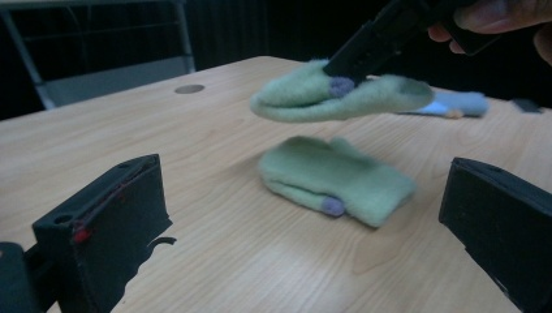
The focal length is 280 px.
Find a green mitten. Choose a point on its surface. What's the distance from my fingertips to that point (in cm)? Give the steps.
Where the fingertips would meet: pixel (300, 175), depth ≈ 11.4 cm
Green mitten: pixel (332, 179), depth ≈ 21.2 cm
Ahead = object depth − fingertip depth = 21.2 − 11.4 = 9.8 cm
Right of the fingertips ≈ 3.3 cm
Down from the fingertips ≈ 0.9 cm
Total distance = √(ahead² + right² + down²) = √(9.8² + 3.3² + 0.9²) = 10.4 cm
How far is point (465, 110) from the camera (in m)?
0.340
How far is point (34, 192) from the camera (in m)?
0.244
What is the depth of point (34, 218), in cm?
21.6
